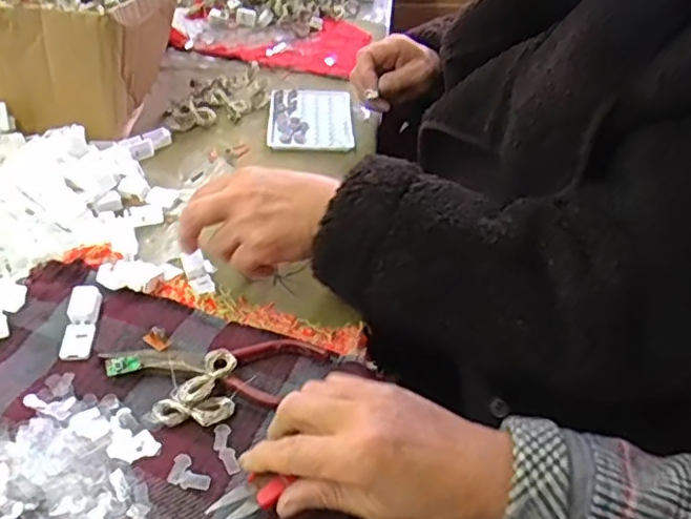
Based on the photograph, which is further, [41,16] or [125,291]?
[41,16]

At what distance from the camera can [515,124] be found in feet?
1.662

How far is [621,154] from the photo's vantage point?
0.442m

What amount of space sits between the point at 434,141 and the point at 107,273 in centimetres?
32.7

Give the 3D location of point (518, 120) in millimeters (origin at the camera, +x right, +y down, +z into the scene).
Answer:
(135, -109, 503)

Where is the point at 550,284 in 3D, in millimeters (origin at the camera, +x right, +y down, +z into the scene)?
(135, 16, 422)

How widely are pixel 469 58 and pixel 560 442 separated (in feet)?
1.307

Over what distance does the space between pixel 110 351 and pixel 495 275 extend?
0.267m

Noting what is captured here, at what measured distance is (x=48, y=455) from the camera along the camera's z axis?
382 mm

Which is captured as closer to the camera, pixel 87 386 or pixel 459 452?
pixel 459 452

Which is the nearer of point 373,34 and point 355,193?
point 355,193

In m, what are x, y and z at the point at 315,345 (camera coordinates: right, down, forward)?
(-0.022, 0.062, 0.463)

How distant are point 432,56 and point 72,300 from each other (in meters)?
0.435

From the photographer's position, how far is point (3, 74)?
592 mm

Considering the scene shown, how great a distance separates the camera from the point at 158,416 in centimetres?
40.4

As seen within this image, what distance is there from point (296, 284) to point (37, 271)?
201 millimetres

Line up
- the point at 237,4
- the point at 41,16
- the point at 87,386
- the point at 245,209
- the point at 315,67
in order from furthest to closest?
the point at 237,4, the point at 315,67, the point at 41,16, the point at 245,209, the point at 87,386

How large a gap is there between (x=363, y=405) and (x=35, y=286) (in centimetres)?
28.7

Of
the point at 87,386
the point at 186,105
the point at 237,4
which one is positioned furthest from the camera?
the point at 237,4

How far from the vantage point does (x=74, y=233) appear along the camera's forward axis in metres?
0.541

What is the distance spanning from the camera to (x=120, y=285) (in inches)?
19.16

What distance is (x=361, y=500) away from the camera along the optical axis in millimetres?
338

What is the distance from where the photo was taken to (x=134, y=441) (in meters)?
0.390
